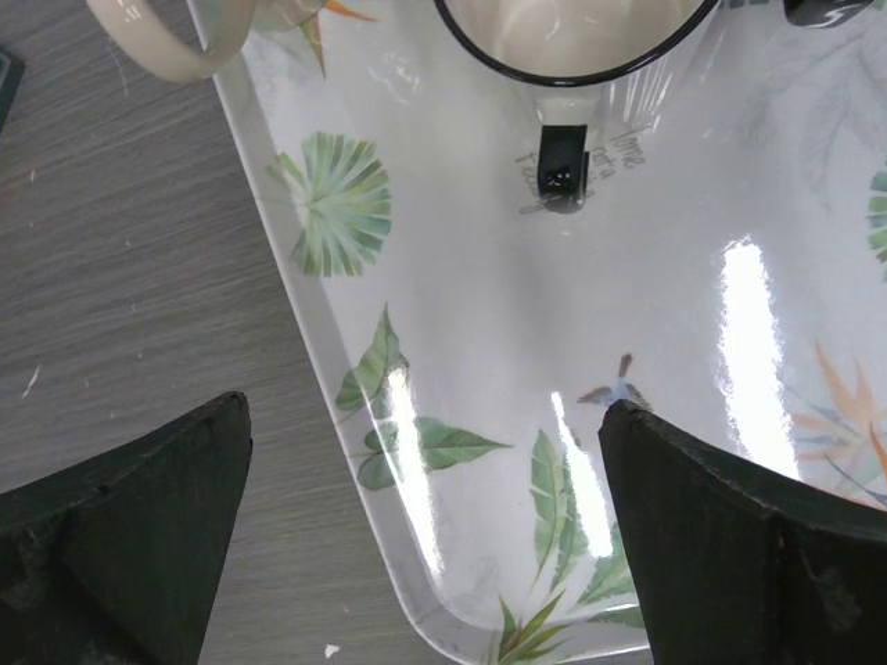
Q1. Which direction, left or right, do you sweep the white mug at (168,58) to get it farther from the gripper, as the camera sees it?
A1. left

Q2. Suppose the image is cut in two down the middle and only the left piece is saved. Is the white mug at (168,58) in the saved piece?
A2. yes

